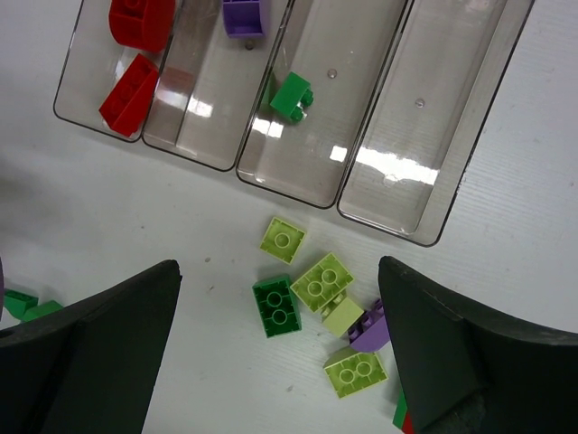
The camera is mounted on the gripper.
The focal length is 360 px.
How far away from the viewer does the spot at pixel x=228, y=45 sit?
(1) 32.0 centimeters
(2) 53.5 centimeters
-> (1)
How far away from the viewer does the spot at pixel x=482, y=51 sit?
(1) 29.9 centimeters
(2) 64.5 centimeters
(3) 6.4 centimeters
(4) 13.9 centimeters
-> (1)
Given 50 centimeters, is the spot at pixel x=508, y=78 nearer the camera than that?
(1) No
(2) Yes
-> (2)
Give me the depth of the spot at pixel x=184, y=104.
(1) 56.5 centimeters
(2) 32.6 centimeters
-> (2)
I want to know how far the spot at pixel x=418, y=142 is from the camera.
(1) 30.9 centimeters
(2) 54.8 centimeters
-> (1)
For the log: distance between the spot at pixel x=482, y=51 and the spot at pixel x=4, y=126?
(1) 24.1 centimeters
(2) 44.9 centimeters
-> (2)
